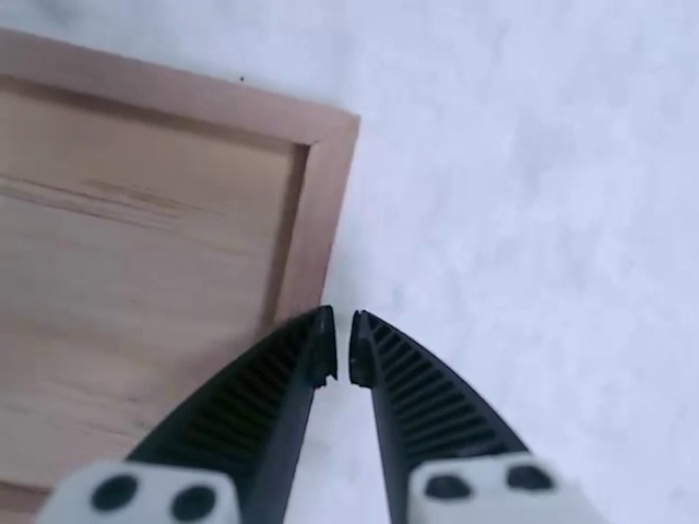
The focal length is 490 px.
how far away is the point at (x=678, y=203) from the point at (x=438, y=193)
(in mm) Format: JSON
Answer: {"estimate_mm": 74}
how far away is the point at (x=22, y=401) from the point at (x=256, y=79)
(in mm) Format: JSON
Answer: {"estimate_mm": 116}
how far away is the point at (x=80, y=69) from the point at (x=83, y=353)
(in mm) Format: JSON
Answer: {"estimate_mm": 78}
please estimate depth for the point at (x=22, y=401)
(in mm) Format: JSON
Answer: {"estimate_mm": 145}
